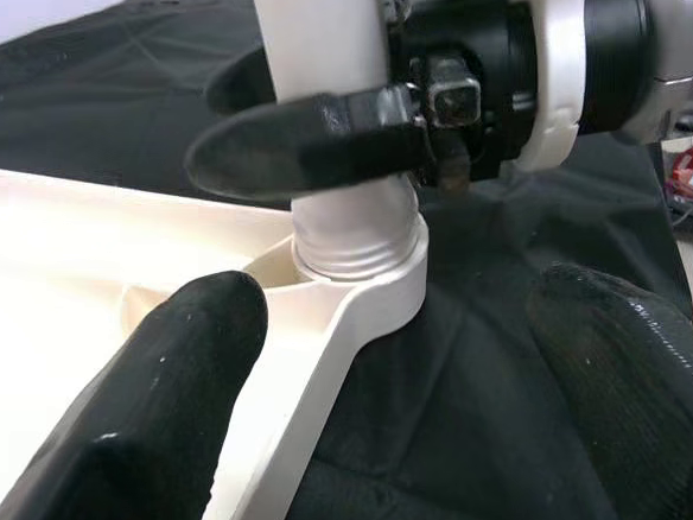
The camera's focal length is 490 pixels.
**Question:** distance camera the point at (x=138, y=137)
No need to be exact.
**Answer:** Roughly 37 centimetres from the viewpoint.

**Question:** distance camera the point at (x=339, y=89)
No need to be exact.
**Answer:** Roughly 14 centimetres from the viewpoint.

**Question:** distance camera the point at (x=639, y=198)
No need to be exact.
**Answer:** Roughly 25 centimetres from the viewpoint.

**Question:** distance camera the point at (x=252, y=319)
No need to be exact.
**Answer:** Roughly 9 centimetres from the viewpoint.

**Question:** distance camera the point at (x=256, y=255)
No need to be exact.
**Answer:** Roughly 22 centimetres from the viewpoint.

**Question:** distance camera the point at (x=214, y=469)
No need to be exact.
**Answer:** Roughly 7 centimetres from the viewpoint.

